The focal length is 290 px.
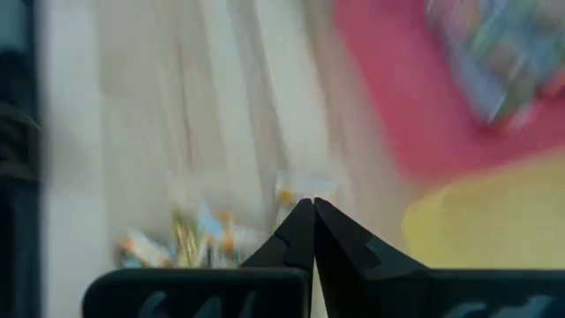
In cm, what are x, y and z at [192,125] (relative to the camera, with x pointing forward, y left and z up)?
(23.2, 7.5, 2.8)

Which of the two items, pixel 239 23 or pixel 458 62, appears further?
pixel 239 23

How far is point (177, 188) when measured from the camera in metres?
0.218

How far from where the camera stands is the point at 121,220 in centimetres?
21.2

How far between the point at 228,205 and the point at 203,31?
159 millimetres

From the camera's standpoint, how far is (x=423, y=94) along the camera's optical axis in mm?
238

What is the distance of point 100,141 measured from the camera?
0.229m

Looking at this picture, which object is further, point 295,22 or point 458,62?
point 295,22

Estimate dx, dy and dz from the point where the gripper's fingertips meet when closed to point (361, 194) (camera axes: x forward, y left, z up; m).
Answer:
(0.107, -0.048, -0.008)

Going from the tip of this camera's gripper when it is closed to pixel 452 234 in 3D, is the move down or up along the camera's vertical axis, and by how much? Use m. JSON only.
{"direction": "down", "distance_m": 0.036}

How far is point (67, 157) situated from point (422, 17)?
12.81 inches

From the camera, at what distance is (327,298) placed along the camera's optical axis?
0.084 m

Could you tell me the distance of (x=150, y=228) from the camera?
0.688 ft

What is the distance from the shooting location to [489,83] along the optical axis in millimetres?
209

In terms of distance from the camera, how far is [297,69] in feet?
0.804

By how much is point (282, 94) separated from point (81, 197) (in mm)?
176

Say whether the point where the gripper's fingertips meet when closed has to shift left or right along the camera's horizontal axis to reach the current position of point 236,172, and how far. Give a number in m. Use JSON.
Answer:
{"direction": "left", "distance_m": 0.047}

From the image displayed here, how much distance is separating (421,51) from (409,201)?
0.440 feet

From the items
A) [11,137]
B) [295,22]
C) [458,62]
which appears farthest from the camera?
[295,22]

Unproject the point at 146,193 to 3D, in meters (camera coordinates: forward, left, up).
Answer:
(0.217, 0.104, -0.025)

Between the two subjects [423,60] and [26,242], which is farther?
[423,60]

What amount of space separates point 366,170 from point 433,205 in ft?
0.180

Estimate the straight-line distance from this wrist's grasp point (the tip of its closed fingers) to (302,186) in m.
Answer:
0.109

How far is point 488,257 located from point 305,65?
0.204 meters

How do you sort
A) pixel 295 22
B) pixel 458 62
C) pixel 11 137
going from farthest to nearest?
pixel 295 22, pixel 458 62, pixel 11 137

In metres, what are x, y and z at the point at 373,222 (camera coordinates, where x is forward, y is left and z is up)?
(0.210, -0.066, -0.046)

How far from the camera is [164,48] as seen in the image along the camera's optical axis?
0.830 ft
